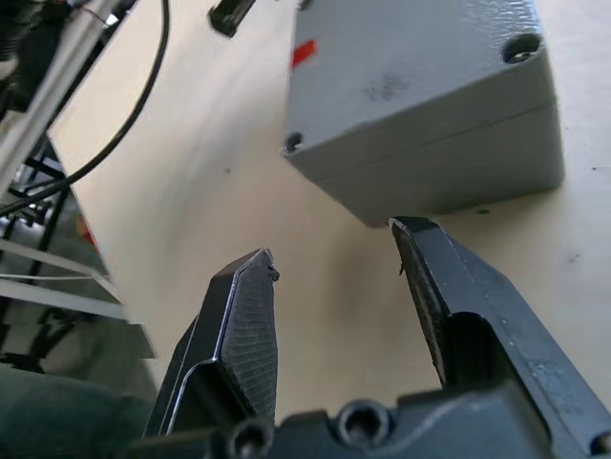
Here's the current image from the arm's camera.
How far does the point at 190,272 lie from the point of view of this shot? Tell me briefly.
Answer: From the lens, the point at 190,272 is about 20.0 centimeters away.
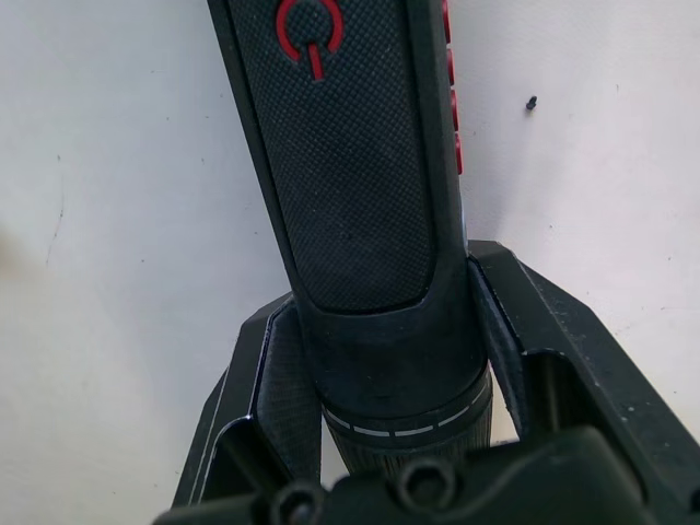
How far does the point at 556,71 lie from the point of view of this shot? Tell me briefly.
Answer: From the lens, the point at 556,71 is about 8.7 centimeters away.
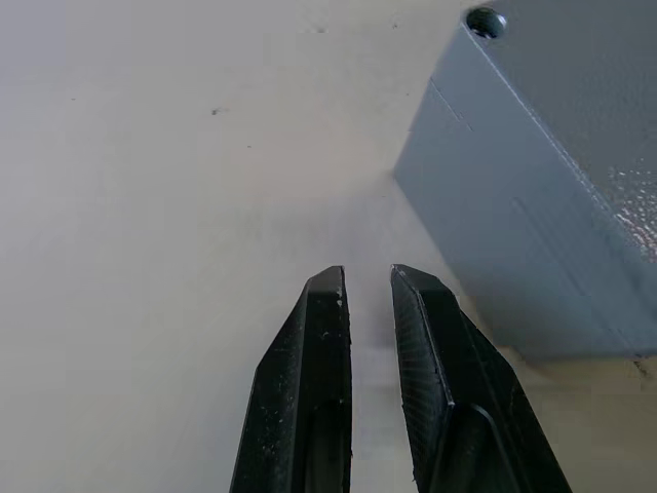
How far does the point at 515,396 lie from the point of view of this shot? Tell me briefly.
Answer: From the lens, the point at 515,396 is about 6.1 centimeters away.
